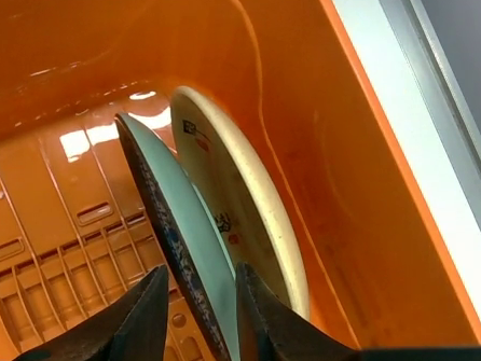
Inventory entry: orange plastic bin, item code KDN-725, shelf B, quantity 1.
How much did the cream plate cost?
I can't tell its price from the photo.
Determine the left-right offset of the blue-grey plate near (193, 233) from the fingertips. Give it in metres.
left 0.003 m
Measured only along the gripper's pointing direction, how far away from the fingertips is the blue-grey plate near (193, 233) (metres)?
0.014 m
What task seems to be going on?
Gripping or placing a plate
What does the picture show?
A dark gripper is at a light blue-green plate standing next to a cream plate with small markings, inside an orange plastic container with a ribbed bottom.
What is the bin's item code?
The item code is KDN-725.
